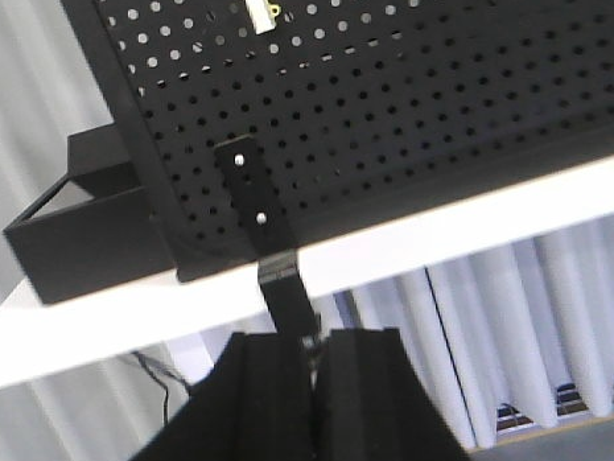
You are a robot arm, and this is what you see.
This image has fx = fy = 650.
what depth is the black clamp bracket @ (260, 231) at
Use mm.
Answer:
The depth is 467 mm.
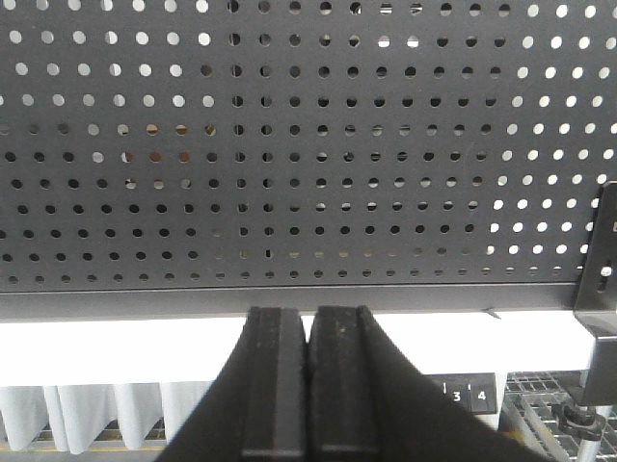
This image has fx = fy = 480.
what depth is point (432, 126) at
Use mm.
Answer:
The depth is 277 mm.
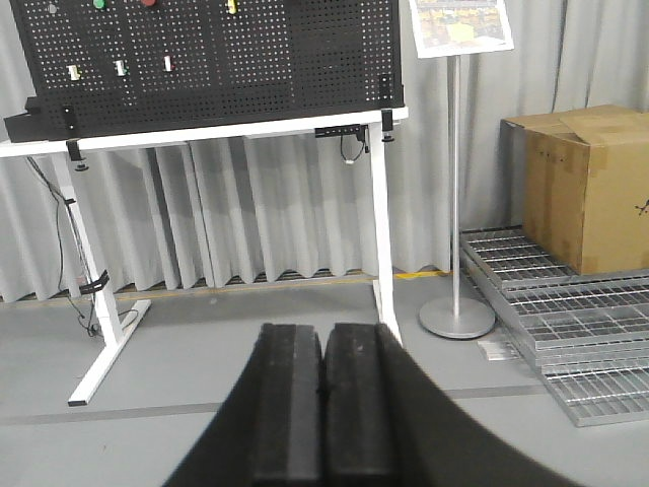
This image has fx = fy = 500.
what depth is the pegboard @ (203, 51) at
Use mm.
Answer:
The depth is 1331 mm.
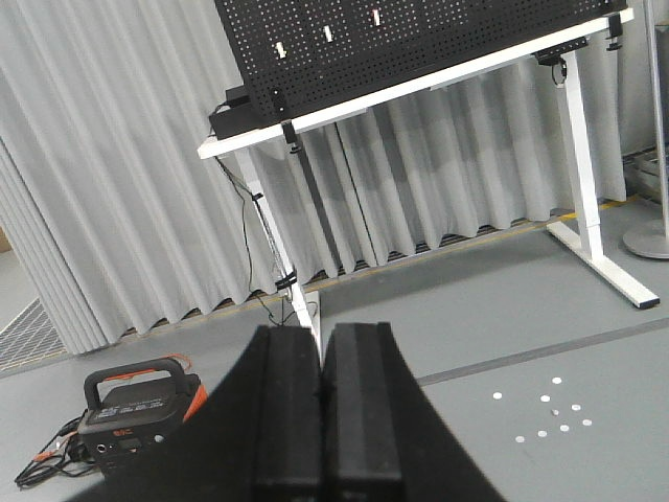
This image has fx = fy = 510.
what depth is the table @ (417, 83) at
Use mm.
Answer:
The depth is 1324 mm.
